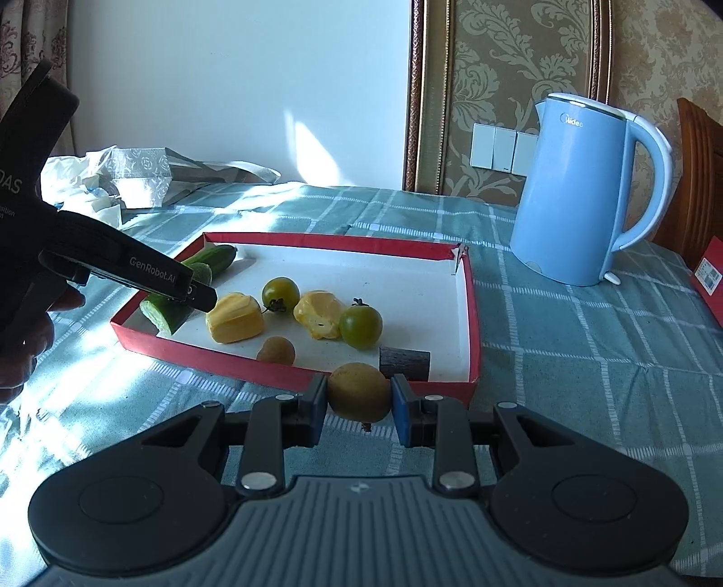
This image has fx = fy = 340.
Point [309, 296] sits 0.285 m from the camera.
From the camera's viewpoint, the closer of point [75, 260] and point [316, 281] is point [75, 260].
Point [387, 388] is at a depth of 0.135 m.
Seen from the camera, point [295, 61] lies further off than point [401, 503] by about 0.580 m.
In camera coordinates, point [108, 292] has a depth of 0.341 m.
